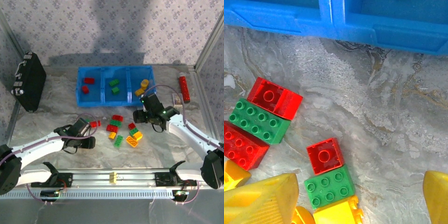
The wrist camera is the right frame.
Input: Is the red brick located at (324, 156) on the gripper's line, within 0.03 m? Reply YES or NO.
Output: NO
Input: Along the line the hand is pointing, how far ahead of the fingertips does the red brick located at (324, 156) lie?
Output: Roughly 9.1 cm
